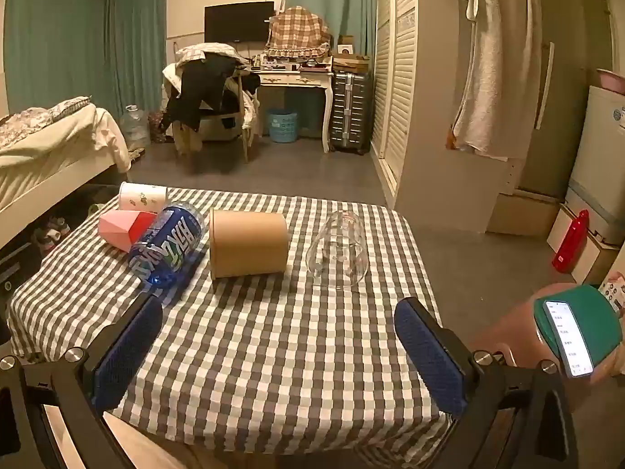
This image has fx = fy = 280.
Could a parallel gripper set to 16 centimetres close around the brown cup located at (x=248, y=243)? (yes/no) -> Yes.
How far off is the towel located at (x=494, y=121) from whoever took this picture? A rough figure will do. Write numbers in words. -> Ninety-five centimetres.
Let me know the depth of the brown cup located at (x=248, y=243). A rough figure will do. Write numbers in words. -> Thirty centimetres.
